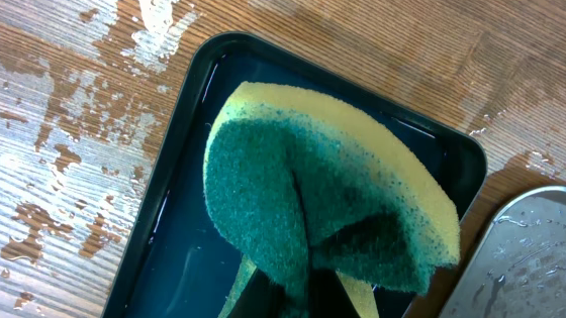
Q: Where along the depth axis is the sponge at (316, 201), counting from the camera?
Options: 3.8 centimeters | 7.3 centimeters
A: 7.3 centimeters
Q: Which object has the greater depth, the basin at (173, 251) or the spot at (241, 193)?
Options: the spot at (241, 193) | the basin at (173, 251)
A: the basin at (173, 251)
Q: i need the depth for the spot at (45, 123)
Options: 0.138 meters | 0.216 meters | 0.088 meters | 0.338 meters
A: 0.216 meters
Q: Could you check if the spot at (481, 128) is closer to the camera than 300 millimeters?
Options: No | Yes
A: Yes
